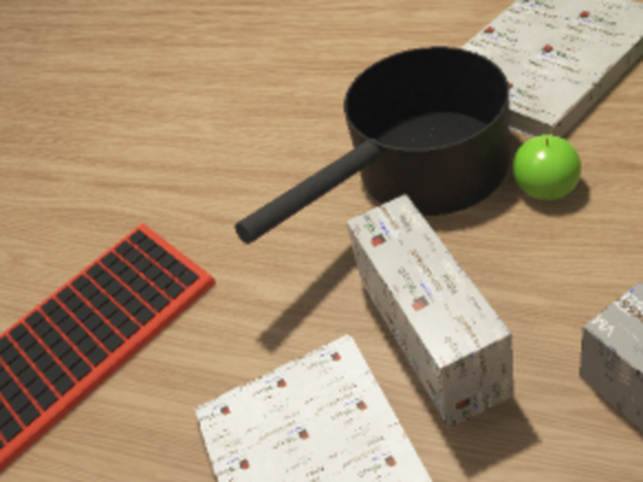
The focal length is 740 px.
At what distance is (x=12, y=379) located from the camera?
28.18 inches

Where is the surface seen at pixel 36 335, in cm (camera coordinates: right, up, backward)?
(-28.6, -9.3, -74.7)

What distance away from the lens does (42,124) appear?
101.6 cm

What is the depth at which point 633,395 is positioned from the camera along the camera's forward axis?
0.567 meters

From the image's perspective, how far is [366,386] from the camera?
2.099ft

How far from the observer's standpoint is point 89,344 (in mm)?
723

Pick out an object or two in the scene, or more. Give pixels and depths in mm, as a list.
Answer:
- book (564, 51): 854 mm

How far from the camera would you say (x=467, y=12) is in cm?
99.7

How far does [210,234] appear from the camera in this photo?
81.2cm

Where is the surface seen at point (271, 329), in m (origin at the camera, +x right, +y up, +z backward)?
(-0.048, -0.082, -0.715)

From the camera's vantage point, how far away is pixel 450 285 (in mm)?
596
